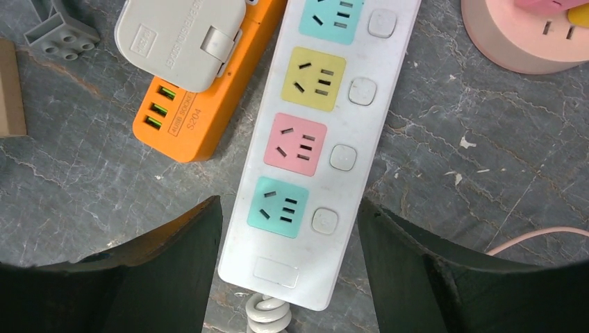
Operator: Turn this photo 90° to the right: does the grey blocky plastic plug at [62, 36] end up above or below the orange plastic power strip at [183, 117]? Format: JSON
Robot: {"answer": "above"}
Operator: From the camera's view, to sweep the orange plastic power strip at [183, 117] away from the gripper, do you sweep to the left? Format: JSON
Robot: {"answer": "yes"}
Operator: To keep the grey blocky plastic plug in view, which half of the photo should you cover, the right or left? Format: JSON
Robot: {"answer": "right"}
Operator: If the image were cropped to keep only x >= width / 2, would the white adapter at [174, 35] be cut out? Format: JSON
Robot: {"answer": "yes"}
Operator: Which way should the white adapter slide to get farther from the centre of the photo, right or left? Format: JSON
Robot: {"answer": "left"}
